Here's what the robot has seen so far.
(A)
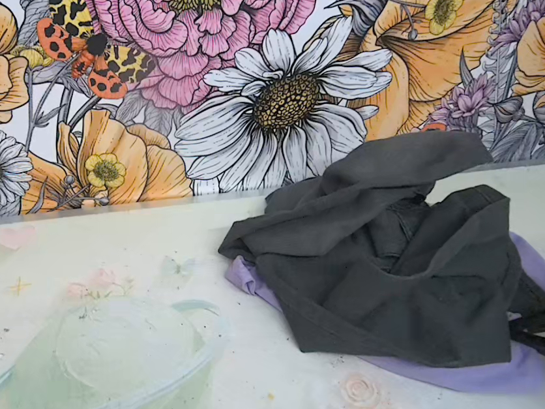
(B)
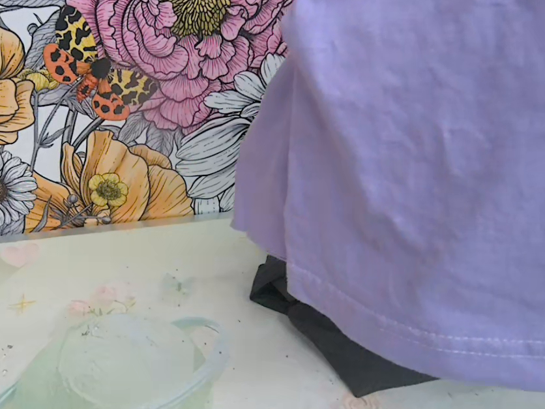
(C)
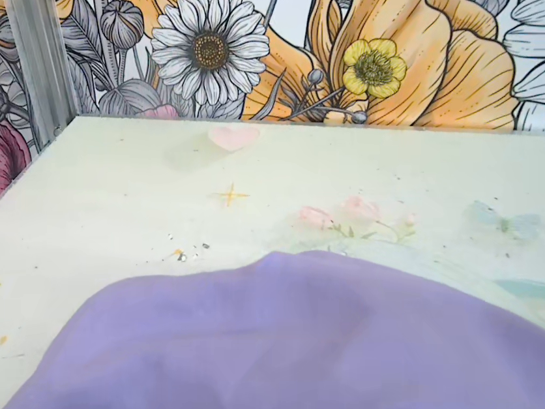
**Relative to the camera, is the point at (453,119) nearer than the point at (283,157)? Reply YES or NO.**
NO.

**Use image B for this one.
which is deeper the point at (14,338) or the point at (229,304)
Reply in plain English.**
the point at (229,304)

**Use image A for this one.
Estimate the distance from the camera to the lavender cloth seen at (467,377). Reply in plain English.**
It's 49.1 cm away.

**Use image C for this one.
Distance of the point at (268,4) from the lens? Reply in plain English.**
Roughly 44.2 cm.

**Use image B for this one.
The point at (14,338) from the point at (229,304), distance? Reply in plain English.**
Approximately 25.1 cm.

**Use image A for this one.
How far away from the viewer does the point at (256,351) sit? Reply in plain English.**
The point at (256,351) sits about 47.0 cm away.

